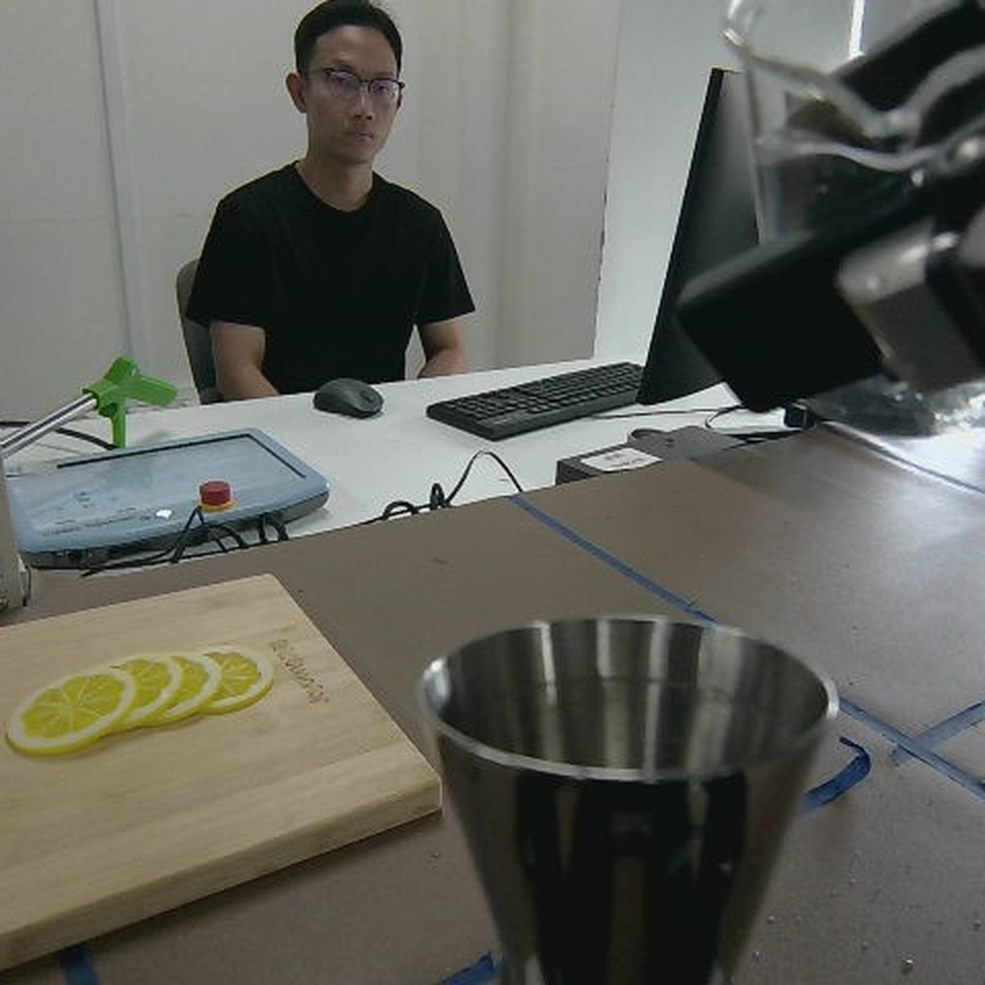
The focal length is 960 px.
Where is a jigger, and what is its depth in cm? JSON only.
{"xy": [626, 811], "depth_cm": 16.8}
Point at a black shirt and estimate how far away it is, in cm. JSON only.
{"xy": [338, 284], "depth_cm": 172.8}
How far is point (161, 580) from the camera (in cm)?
63.0
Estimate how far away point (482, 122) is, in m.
2.567
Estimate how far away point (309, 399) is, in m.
1.391
